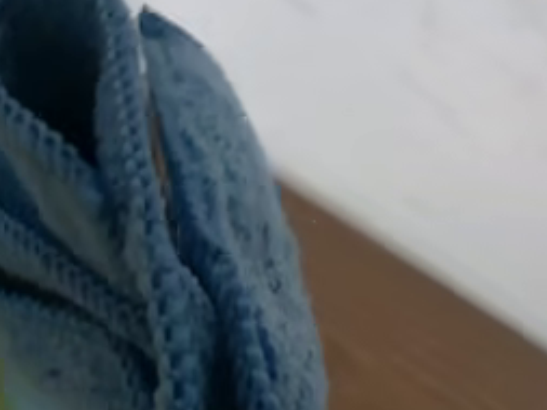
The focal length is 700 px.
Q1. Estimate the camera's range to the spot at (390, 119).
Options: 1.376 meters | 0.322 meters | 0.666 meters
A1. 0.322 meters

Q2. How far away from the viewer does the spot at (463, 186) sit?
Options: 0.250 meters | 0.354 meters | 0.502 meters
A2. 0.354 meters

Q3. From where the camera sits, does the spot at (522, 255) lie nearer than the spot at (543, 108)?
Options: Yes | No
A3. No

